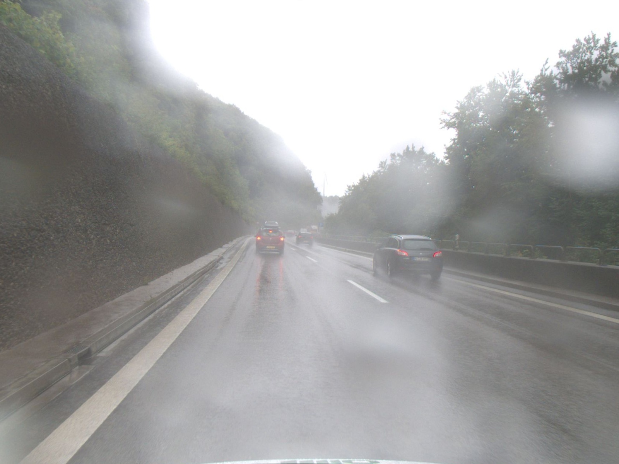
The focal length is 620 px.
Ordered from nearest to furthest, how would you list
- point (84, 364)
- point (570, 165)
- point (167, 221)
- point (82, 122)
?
point (84, 364)
point (82, 122)
point (167, 221)
point (570, 165)

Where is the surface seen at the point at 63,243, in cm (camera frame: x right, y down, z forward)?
(-374, 17, 944)

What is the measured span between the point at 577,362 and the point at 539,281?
1168 centimetres

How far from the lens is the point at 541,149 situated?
4944 cm

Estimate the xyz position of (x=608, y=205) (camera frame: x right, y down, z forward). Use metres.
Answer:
(17.09, -1.47, 36.07)

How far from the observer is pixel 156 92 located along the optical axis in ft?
113

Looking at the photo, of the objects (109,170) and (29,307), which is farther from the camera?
(109,170)

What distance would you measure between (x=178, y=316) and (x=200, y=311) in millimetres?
1085

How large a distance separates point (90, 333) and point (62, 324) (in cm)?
60

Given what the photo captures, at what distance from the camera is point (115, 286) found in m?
11.8

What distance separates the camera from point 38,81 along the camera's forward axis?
1033 cm

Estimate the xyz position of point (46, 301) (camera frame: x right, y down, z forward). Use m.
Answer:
(-3.45, 0.86, 8.14)

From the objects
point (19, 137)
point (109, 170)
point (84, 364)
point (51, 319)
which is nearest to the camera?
point (84, 364)

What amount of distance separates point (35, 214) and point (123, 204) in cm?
589

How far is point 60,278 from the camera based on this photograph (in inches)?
357

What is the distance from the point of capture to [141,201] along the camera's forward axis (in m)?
16.5

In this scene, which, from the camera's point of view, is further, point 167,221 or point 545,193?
point 545,193

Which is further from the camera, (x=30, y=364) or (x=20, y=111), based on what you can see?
(x=20, y=111)

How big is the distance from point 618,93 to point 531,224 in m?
11.6

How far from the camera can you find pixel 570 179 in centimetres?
4481

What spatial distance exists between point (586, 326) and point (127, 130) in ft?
41.3

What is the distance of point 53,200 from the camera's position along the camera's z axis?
31.4 ft

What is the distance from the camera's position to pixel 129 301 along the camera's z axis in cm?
1167
